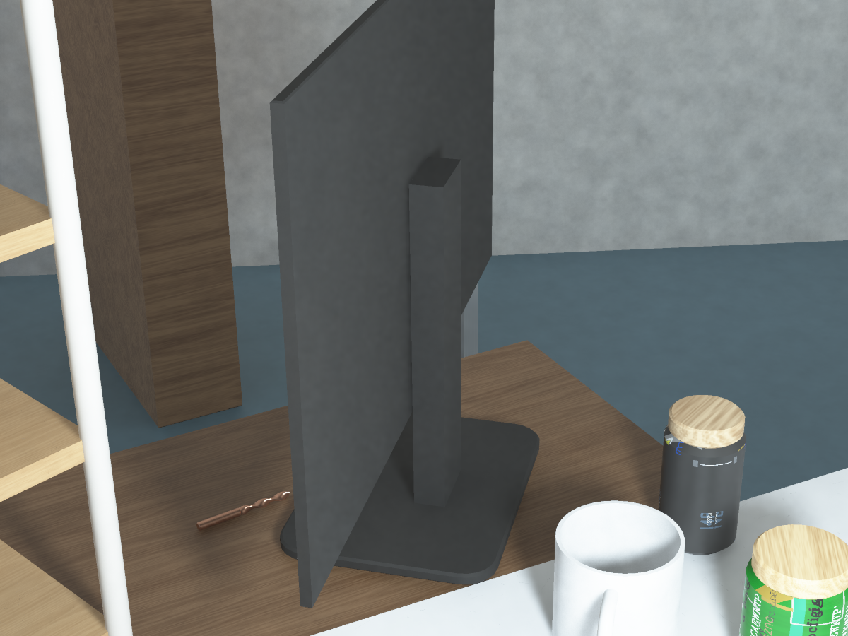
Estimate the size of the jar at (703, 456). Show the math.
Real span ≈ 12.0 cm
Edge pixels: (696, 554), (708, 395)
Span in pixels = sqrt((708 - 696)^2 + (554 - 395)^2) = 159 px
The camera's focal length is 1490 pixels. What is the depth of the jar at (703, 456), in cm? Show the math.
Distance from the camera = focal length * real span / span in pixels = 1490 * 12.0 / 159 = 112.5 cm
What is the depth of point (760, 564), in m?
0.954
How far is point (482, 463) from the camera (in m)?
1.225
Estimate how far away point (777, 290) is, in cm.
339.4
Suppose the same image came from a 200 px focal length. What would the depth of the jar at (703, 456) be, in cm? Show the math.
Distance from the camera = focal length * real span / span in pixels = 200 * 12.0 / 159 = 15.1 cm
